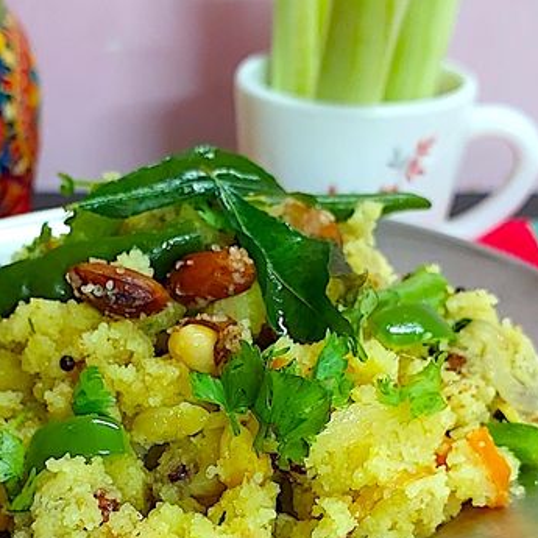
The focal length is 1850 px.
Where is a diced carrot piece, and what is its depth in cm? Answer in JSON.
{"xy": [491, 465], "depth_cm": 39.6}
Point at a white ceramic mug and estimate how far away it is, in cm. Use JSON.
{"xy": [387, 145], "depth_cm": 59.1}
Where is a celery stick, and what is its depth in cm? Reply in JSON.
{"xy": [295, 7], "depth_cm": 60.2}
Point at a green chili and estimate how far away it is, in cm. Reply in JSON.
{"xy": [83, 250], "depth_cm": 42.4}
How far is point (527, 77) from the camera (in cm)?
69.4
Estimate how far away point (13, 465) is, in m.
0.39
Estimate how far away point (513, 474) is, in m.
0.40
